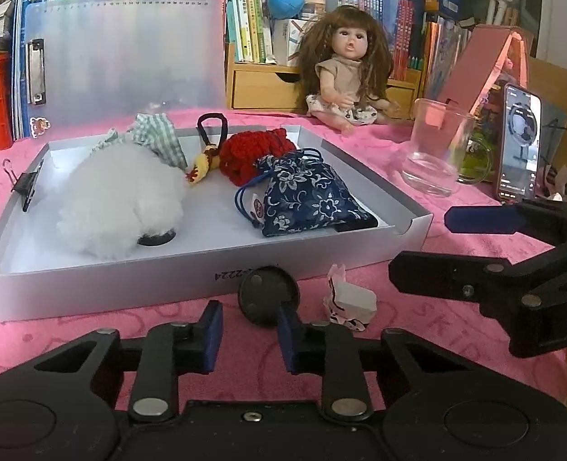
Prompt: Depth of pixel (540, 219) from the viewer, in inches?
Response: Approximately 6 in.

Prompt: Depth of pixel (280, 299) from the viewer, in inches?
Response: Approximately 7 in.

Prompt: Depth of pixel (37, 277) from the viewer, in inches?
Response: Approximately 5 in.

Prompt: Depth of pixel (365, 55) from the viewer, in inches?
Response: Approximately 22 in.

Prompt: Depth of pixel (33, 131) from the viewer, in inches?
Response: Approximately 14 in.

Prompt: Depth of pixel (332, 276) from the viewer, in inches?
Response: Approximately 8 in.

